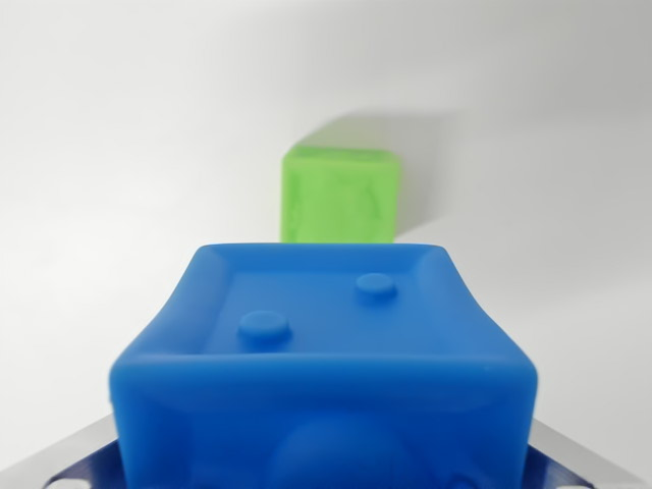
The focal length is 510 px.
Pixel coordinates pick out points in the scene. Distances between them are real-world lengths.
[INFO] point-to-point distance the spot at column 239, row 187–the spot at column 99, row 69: 93mm.
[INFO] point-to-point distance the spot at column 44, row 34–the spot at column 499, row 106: 238mm.
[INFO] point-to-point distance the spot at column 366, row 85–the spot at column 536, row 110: 91mm.
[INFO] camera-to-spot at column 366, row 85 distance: 271mm.
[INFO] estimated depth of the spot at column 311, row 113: 275mm.
